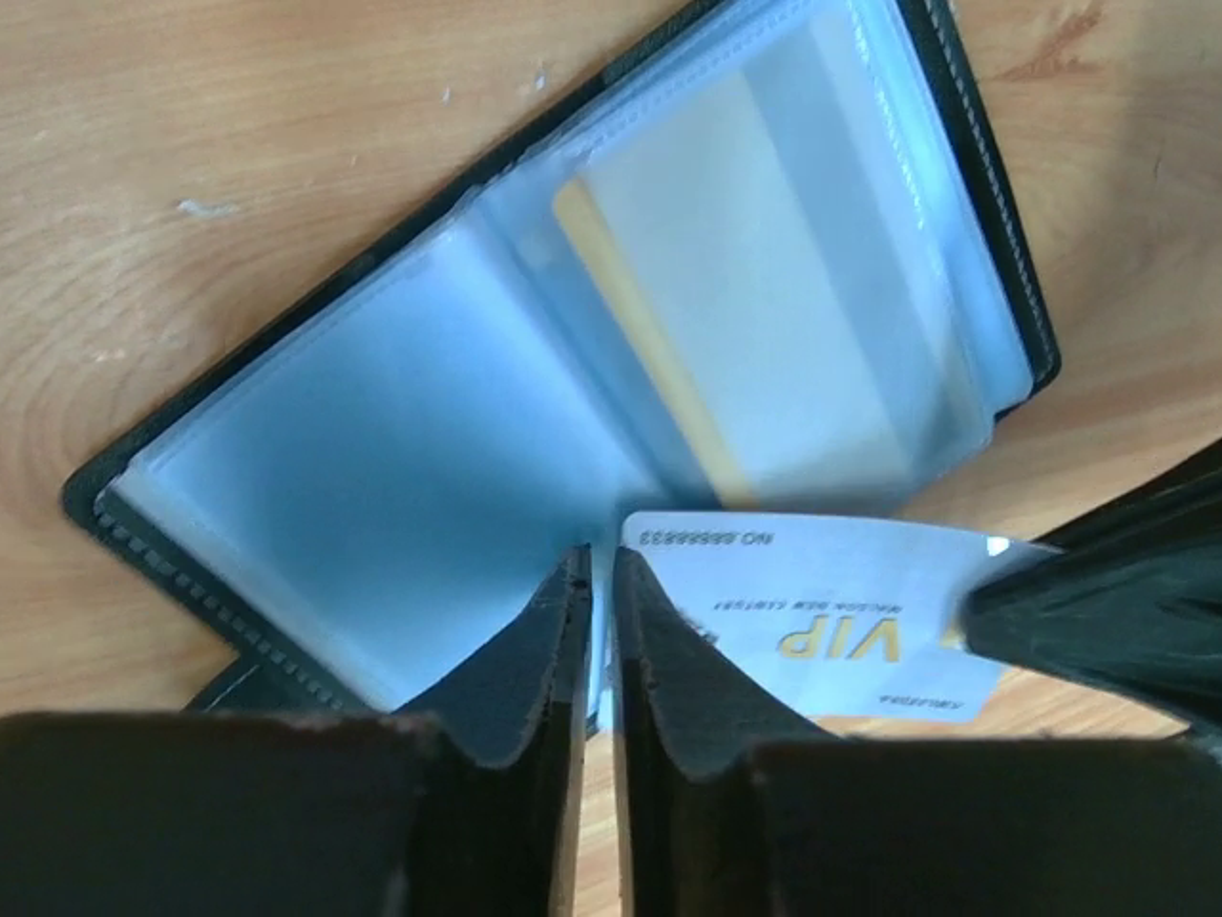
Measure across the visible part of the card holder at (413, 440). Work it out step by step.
True span ≈ 15.8 cm
Edges: (249, 660), (986, 114)
Apparent span = √((986 − 249)² + (660 − 114)²) = 917 px
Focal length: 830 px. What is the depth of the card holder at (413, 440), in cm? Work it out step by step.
Distance from the camera = focal length × true span ÷ apparent span = 830 × 15.8 ÷ 917 = 14.3 cm
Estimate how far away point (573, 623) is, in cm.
11.3
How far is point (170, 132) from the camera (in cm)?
11.1
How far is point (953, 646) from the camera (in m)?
0.17
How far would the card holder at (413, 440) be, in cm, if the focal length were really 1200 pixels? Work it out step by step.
Distance from the camera = focal length × true span ÷ apparent span = 1200 × 15.8 ÷ 917 = 20.7 cm
